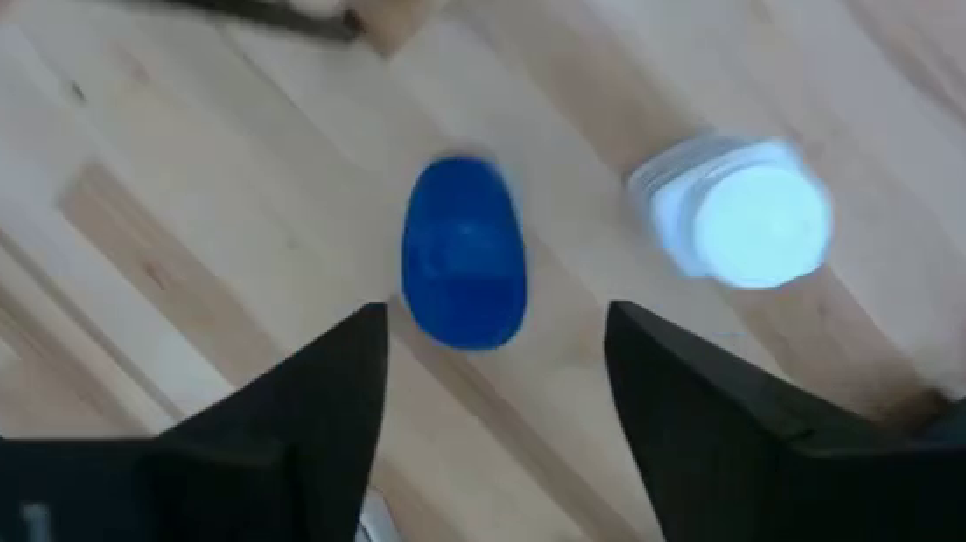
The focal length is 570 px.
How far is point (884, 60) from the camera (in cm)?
22.7
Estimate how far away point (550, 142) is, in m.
0.25
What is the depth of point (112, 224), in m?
0.29
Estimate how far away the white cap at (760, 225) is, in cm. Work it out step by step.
Actual size: about 3.9 cm
Opposite edges: (697, 253), (827, 197)
Apparent size = sqrt((827 - 697)^2 + (253 - 197)^2) = 142 px
Depth = focal length * actual size / apparent size = 570 * 3.9 / 142 = 15.7 cm
